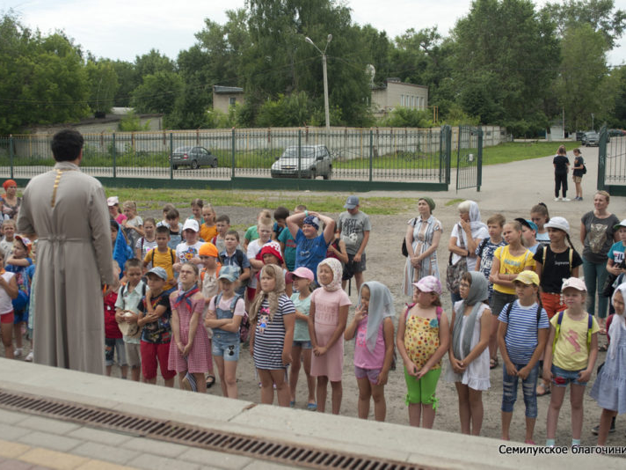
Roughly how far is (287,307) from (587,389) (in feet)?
10.9

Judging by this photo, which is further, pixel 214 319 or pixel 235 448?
pixel 214 319

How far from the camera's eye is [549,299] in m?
7.02

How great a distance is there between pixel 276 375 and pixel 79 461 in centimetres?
254

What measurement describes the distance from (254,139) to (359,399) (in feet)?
70.1

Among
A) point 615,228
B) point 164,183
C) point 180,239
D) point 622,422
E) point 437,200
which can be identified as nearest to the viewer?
point 622,422

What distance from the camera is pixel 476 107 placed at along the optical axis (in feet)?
217

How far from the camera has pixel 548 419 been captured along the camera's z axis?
5.52 meters

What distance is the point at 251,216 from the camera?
60.9 ft

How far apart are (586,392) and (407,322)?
8.06ft

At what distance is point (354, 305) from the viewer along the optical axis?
9.58 meters

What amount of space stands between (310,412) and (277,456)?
0.67 m

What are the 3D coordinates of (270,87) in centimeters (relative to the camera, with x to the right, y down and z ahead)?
(-368, -1270, 5637)

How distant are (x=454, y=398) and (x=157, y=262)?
3.80m

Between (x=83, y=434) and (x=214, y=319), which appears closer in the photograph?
(x=83, y=434)

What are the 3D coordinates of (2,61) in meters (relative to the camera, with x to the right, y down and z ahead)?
(-25.50, -14.25, 53.15)

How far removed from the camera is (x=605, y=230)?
816cm

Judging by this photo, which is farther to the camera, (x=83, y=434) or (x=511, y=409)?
(x=511, y=409)

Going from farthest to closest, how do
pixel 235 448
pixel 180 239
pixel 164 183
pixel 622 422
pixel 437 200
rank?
1. pixel 164 183
2. pixel 437 200
3. pixel 180 239
4. pixel 622 422
5. pixel 235 448

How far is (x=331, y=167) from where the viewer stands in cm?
2591

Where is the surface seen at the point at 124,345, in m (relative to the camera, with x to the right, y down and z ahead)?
(-2.05, 1.20, 7.08)

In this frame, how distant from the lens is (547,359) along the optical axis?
558 cm

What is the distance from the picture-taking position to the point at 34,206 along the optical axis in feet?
15.6
